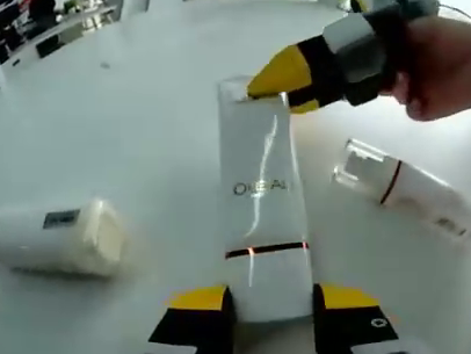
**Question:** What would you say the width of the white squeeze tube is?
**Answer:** approx. 4.1 cm

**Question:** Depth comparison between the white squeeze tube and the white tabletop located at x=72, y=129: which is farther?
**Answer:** the white tabletop

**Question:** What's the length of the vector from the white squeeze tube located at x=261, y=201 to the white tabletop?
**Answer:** approx. 25.5 cm

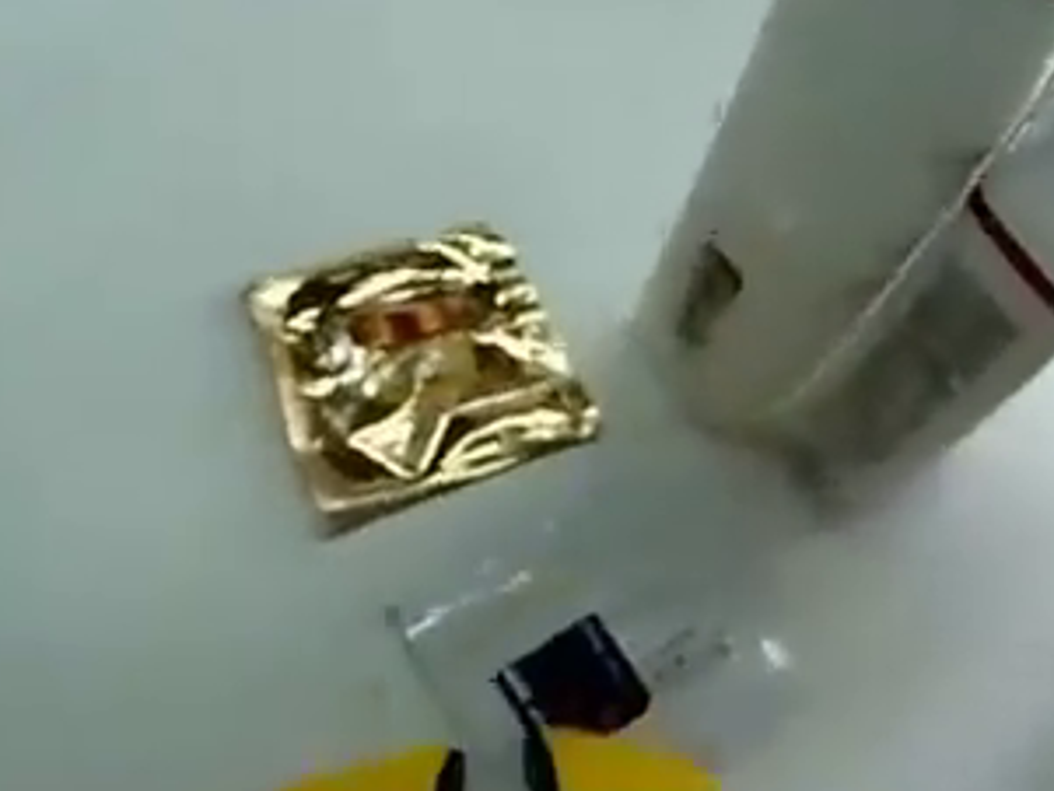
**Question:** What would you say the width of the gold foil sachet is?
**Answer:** approx. 6.4 cm

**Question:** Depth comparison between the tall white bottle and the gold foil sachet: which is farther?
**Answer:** the gold foil sachet

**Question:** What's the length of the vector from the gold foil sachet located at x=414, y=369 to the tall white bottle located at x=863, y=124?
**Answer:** approx. 10.2 cm

